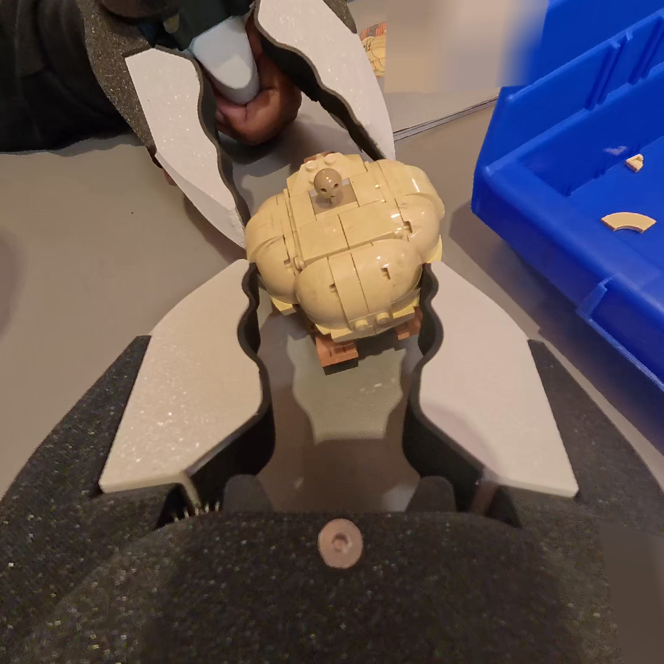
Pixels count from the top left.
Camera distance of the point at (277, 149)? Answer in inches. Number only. 9.5
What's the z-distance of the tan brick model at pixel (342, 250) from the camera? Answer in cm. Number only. 12.1
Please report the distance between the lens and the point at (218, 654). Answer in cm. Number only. 4.5
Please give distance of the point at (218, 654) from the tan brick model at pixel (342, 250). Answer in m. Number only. 0.100
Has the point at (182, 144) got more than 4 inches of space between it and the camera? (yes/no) yes
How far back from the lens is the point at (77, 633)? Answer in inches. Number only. 1.8
